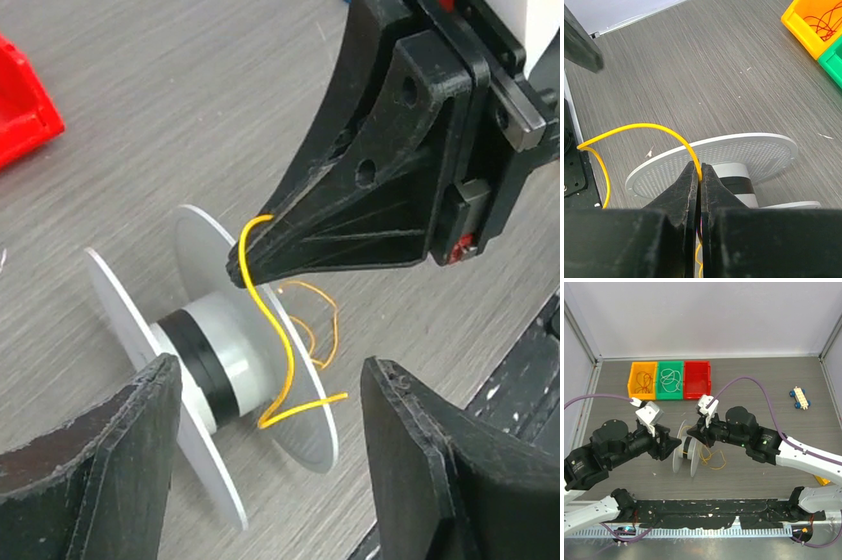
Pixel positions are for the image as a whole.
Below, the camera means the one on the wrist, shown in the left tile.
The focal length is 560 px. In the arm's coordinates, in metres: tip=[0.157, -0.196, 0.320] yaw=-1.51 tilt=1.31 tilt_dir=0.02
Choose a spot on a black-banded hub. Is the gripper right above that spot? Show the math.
Black-banded hub: at (212, 361)
Spot straight below the gripper: (222, 487)
Error right in the picture ~ -0.016 m
Error up in the picture ~ 0.055 m
Picture right, in the arm's axes = (cos(yaw), sin(yaw)) = (cos(-1.51), sin(-1.51)) = (0.061, -0.998)
Picture up, in the arm's axes = (-sin(yaw), cos(yaw)) = (0.998, 0.061)
Move = error right * picture right + error up * picture up = -0.016 * (0.061, -0.998) + 0.055 * (0.998, 0.061) = (0.054, 0.019) m
New position = tip + move = (0.157, -0.196) + (0.054, 0.019) = (0.211, -0.177) m
Distance to move = sqrt(0.054**2 + 0.019**2) = 0.057 m
Lined up (within 0.02 m)? 0.057 >= 0.02, so no
